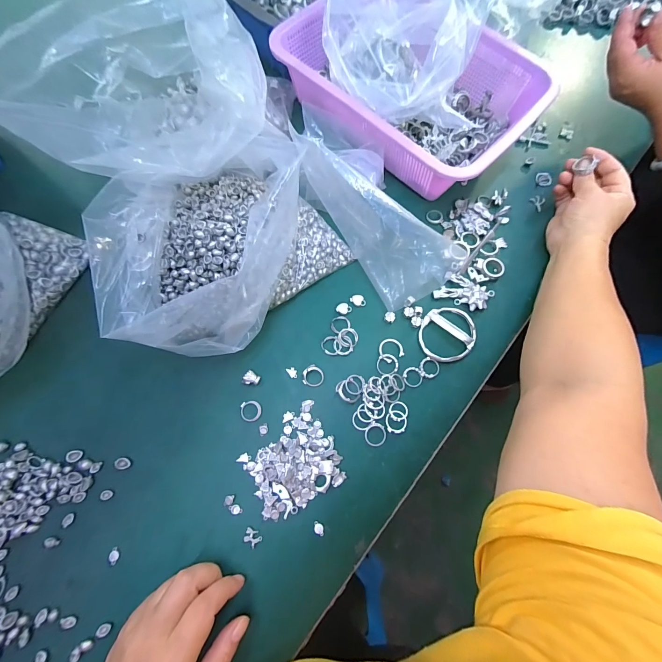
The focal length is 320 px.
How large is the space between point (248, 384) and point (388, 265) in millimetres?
204

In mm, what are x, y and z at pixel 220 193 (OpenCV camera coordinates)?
(-116, -145, 335)

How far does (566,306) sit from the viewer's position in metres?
0.300

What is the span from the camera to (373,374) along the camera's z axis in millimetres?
338

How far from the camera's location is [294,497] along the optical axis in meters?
0.300

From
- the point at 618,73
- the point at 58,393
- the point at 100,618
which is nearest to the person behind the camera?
the point at 100,618

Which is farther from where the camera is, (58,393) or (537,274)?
(537,274)

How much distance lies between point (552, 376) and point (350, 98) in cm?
35.0

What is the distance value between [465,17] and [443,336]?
1.057 feet

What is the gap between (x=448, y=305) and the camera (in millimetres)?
368

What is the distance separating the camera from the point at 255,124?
27.0 cm

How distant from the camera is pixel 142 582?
27.8cm

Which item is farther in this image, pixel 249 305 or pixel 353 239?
pixel 353 239

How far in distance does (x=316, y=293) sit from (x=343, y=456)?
0.178 metres

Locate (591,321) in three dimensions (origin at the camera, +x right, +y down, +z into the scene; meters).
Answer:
(0.226, -0.008, 0.275)

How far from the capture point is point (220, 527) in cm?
29.3

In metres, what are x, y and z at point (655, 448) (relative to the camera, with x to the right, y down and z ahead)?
(1.117, 0.403, 1.091)

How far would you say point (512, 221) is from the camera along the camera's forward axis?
403mm

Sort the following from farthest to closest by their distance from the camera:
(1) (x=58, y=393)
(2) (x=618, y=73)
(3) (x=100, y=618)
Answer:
(2) (x=618, y=73) > (1) (x=58, y=393) > (3) (x=100, y=618)

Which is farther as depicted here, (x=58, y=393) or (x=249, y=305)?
(x=58, y=393)

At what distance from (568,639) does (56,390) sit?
439 mm

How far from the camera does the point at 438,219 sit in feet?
1.322

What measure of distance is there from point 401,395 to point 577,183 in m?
0.322
